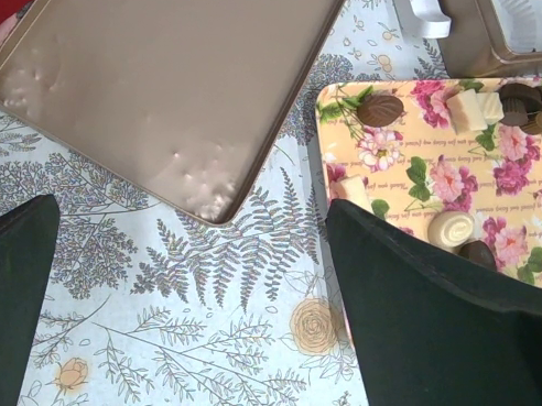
[request] The floral tray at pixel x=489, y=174 sideways from the fingers: how far in cm?
[reply] right: 24.6
[request] Forward gap along the approach axis between gripper tips and the floral tray in cm? Just the number.
[reply] 15.7
